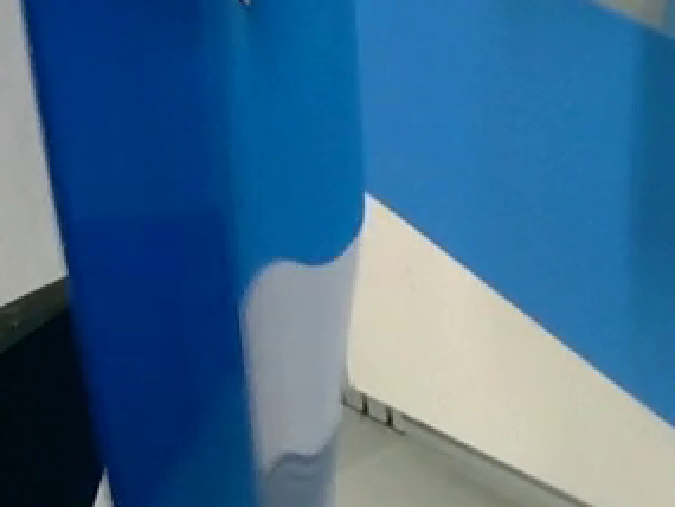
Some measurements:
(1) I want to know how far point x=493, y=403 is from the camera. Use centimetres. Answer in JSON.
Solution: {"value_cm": 59.5}
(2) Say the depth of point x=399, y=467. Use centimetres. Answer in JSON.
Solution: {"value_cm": 80.2}
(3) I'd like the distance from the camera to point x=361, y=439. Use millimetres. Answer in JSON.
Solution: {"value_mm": 842}
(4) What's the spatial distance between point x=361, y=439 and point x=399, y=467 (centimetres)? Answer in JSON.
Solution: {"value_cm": 5.3}
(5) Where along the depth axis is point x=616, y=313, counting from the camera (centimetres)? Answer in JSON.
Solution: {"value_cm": 48.1}
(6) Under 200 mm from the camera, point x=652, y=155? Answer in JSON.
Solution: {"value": false}
